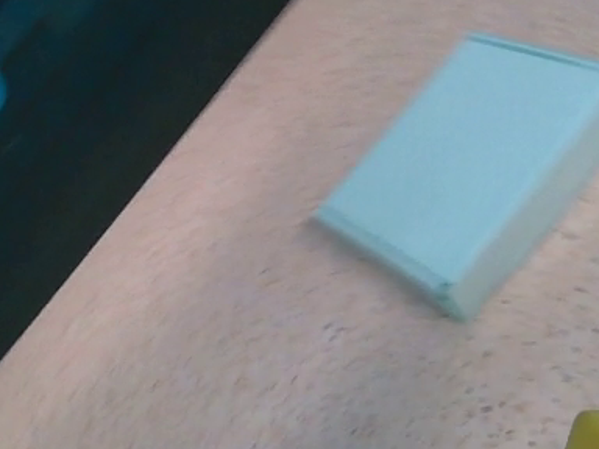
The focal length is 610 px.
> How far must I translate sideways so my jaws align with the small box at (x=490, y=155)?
5 inches right, approximately.
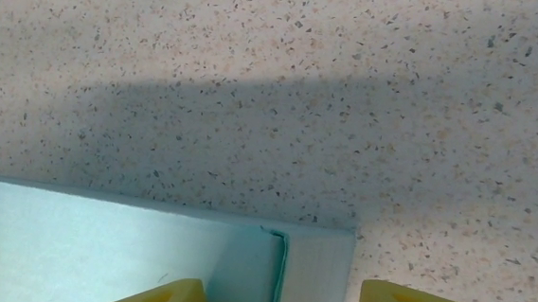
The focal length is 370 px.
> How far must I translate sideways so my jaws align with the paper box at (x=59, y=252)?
3 inches left, approximately.
